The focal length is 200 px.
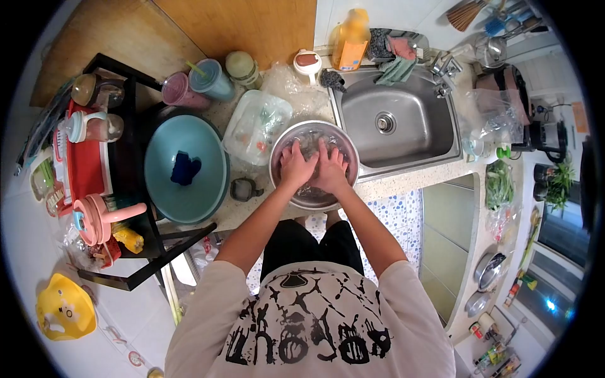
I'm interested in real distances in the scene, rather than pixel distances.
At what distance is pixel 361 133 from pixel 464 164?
0.502 metres

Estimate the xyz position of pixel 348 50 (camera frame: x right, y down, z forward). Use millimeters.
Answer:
(146, -383, 445)

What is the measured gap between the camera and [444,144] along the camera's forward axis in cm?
66.7

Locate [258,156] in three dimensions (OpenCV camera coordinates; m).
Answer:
(-0.123, -0.091, 0.605)

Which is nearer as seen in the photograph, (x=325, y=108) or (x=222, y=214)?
(x=325, y=108)

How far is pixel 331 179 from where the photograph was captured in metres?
0.511

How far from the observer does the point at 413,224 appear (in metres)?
1.441

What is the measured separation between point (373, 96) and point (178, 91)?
2.541 feet

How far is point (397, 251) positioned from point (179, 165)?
0.710 meters

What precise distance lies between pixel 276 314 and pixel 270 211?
0.742 ft

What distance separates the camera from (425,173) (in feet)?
2.042

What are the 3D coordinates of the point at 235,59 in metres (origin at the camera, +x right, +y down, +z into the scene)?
(-0.155, -0.318, 0.402)

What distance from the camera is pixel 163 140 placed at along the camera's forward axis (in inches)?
21.60

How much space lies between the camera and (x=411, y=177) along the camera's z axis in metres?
0.625

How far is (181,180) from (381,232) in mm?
654

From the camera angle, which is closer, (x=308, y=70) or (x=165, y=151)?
(x=308, y=70)

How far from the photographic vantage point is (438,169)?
62.0 cm

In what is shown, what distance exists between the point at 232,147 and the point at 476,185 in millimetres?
1078

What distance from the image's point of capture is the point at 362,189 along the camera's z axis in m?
0.638

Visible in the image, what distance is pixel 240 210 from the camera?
2.159 ft
